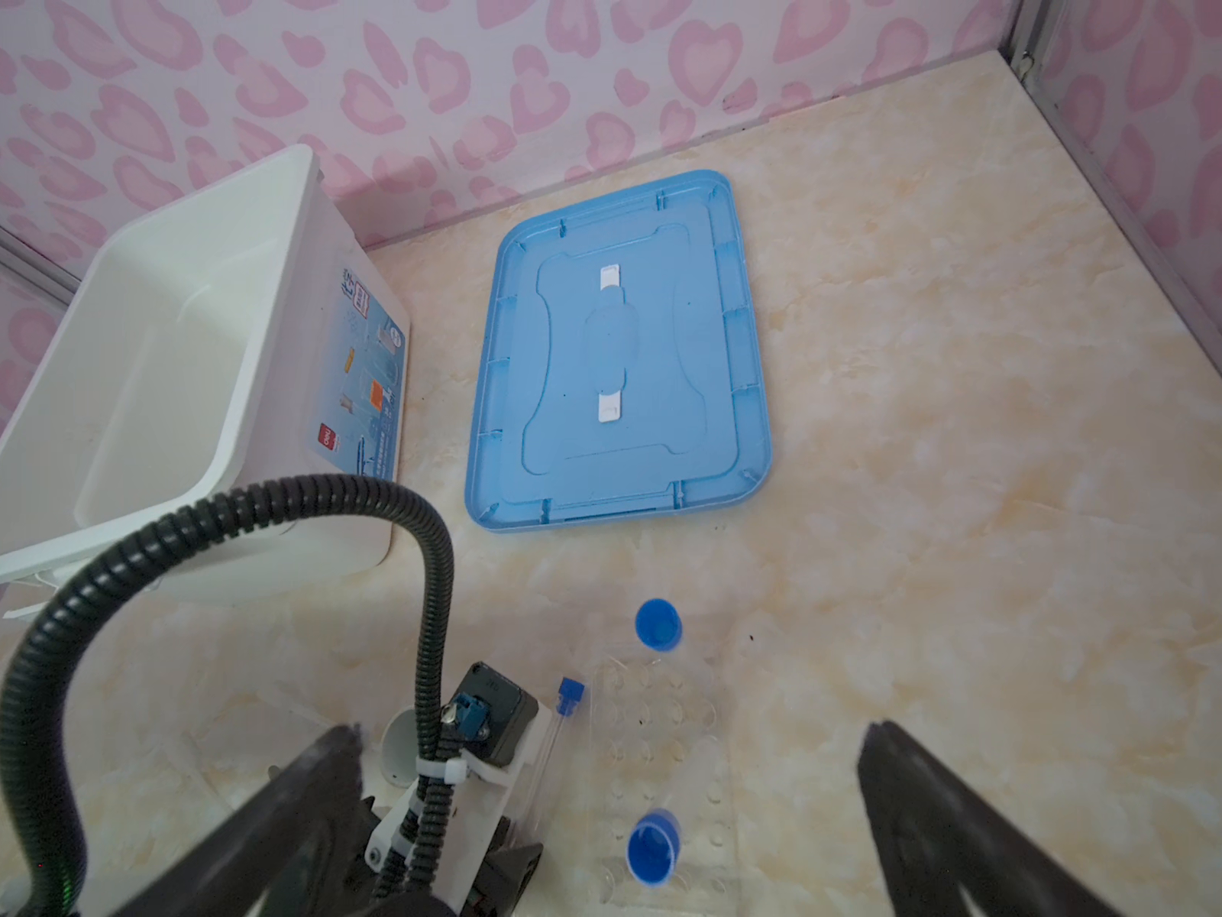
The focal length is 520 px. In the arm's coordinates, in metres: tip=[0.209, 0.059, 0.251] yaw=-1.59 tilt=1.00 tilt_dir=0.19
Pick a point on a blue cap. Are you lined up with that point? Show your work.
Blue cap: at (661, 628)
Where the gripper would land if lowered vertically: (734, 758)
Offset right in the image ≈ -0.006 m
Offset up in the image ≈ 0.038 m
Image right, in the arm's axes = (cos(yaw), sin(yaw)) = (cos(-1.59), sin(-1.59)) = (-0.019, -1.000)
Image up, in the arm's axes = (-sin(yaw), cos(yaw)) = (1.000, -0.019)
Move = offset right * image right + offset up * image up = -0.006 * (-0.019, -1.000) + 0.038 * (1.000, -0.019) = (0.038, 0.005) m
Target = tip + move = (0.209, 0.059) + (0.038, 0.005) = (0.247, 0.064) m
Distance to move = sqrt(0.038^2 + 0.005^2) = 0.038 m
Lined up (within 0.02 m)? 0.038 >= 0.02, so no
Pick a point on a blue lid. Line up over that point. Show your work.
Blue lid: at (620, 422)
Where the gripper would land if lowered vertically: (734, 758)
Offset right in the image ≈ -0.062 m
Offset up in the image ≈ 0.225 m
Image right, in the arm's axes = (cos(yaw), sin(yaw)) = (cos(-1.59), sin(-1.59)) = (-0.019, -1.000)
Image up, in the arm's axes = (-sin(yaw), cos(yaw)) = (1.000, -0.019)
Move = offset right * image right + offset up * image up = -0.062 * (-0.019, -1.000) + 0.225 * (1.000, -0.019) = (0.226, 0.058) m
Target = tip + move = (0.209, 0.059) + (0.226, 0.058) = (0.435, 0.117) m
Distance to move = sqrt(0.226^2 + 0.058^2) = 0.233 m
Lined up before the move (within 0.02 m)? 0.233 >= 0.02, so no
